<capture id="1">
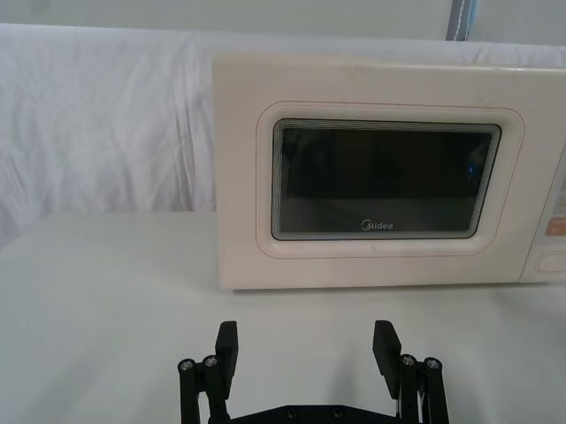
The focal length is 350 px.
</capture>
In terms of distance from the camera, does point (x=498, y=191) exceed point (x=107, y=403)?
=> yes
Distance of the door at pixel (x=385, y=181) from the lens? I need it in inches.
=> 13.9 inches
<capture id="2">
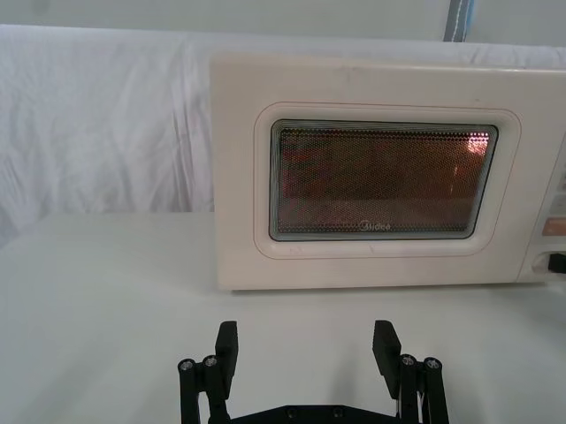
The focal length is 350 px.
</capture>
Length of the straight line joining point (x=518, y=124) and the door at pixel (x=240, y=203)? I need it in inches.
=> 11.1 inches
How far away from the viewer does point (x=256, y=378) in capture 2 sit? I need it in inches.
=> 11.7 inches
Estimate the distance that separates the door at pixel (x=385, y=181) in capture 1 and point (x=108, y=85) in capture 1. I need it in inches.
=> 20.3 inches
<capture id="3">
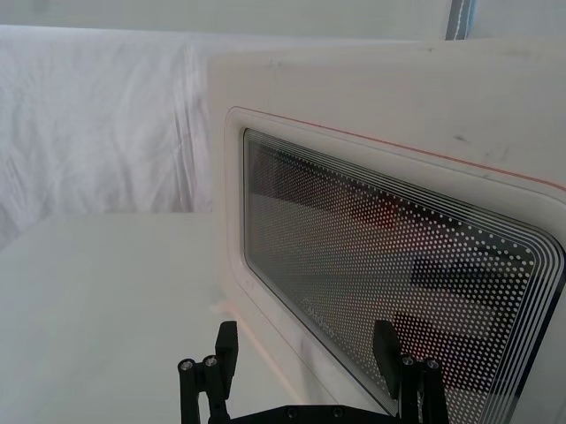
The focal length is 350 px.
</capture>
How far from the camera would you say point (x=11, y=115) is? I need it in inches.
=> 24.0 inches
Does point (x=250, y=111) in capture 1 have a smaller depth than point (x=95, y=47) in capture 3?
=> yes
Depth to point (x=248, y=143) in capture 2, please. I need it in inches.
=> 12.6 inches
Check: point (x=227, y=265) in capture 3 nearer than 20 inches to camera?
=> yes
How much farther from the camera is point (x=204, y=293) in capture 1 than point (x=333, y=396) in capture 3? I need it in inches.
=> 7.0 inches
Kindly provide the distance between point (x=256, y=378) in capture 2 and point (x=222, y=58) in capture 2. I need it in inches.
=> 10.6 inches
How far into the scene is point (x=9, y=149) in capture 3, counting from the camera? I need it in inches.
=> 24.8 inches
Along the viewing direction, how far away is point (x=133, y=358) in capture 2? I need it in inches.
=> 12.5 inches
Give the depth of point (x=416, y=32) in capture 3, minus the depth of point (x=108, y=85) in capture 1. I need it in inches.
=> 9.4 inches
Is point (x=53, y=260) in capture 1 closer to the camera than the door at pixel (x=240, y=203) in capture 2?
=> no
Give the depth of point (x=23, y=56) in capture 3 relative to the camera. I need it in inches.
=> 22.8 inches
